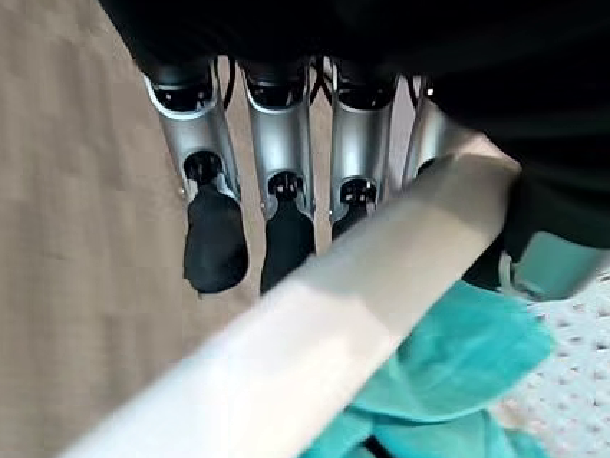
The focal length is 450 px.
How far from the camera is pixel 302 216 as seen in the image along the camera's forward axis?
0.474 ft

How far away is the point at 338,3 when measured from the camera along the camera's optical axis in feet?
0.211

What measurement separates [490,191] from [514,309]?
101 mm

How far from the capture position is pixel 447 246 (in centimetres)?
8.1

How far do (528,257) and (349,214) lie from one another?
6.7 centimetres

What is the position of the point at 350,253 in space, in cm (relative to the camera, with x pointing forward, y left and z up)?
(7.5, -0.8, -0.4)

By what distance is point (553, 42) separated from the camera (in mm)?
52

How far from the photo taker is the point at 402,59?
0.220 feet

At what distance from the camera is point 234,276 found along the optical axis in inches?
4.60

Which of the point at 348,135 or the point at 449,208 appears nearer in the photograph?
the point at 449,208

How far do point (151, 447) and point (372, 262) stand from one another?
0.042 m

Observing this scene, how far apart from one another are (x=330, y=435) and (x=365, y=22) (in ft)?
0.358

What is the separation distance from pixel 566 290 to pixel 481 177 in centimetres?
2.8

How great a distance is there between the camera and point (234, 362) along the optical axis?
61 millimetres

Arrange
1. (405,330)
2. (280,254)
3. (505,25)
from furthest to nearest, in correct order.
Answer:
(280,254), (405,330), (505,25)

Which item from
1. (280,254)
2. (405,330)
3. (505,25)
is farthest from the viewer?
(280,254)

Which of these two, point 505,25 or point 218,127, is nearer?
point 505,25

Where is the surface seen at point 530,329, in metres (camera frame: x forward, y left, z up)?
(0.166, -0.087, -0.039)

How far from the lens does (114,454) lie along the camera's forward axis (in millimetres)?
53

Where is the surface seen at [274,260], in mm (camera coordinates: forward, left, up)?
(132, 9, -10)

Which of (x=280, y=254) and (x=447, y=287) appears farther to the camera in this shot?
(x=280, y=254)

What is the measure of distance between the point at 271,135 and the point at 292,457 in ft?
0.345

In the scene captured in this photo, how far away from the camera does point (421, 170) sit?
0.109 meters
